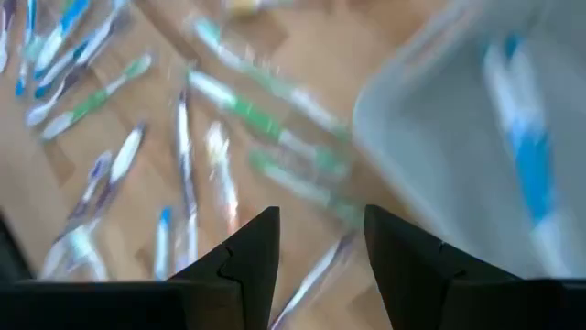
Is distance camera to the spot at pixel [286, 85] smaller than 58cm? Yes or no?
Yes.
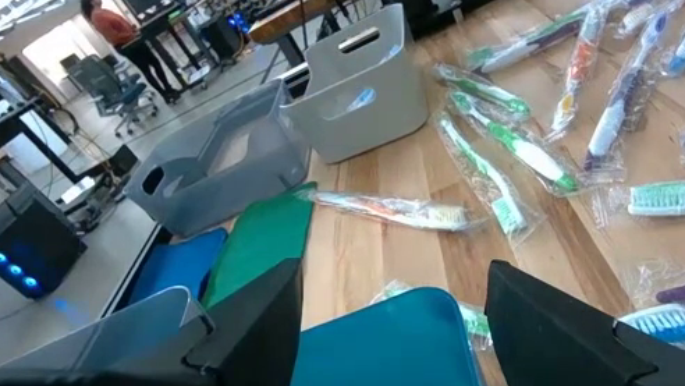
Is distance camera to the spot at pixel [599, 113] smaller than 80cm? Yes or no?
Yes.
